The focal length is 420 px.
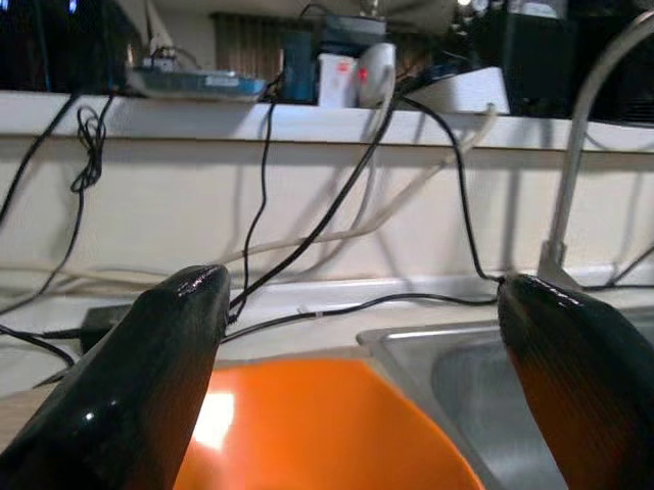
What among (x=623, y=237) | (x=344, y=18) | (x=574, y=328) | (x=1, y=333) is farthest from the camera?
(x=623, y=237)

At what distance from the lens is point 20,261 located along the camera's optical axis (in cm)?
42.4

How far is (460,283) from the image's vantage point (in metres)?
0.551

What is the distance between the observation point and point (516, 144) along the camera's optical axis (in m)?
0.495

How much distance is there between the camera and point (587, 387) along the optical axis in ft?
0.217

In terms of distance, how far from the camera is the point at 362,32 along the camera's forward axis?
1.606 ft

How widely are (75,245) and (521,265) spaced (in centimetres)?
55.9

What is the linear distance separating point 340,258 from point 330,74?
0.732ft

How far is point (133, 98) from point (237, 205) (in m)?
0.145

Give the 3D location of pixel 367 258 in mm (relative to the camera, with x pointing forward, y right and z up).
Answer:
(521, 48, -15)

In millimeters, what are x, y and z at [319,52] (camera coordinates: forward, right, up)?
(487, -11, 232)

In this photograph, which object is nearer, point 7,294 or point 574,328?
point 574,328

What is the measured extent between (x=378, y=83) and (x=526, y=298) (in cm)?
41.9

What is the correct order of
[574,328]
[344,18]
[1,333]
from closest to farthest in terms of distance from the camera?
1. [574,328]
2. [1,333]
3. [344,18]

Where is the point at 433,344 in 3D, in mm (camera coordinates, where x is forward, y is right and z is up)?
(441, 112, -105)

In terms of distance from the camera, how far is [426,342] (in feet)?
1.457

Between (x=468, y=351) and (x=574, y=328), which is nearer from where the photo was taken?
(x=574, y=328)

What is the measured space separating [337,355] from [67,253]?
30.1cm

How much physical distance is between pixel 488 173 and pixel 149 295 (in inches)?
20.59

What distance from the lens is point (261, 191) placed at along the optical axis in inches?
18.20

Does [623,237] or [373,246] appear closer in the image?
[373,246]

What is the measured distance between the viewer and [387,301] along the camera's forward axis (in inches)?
20.68

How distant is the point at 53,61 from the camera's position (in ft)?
1.372
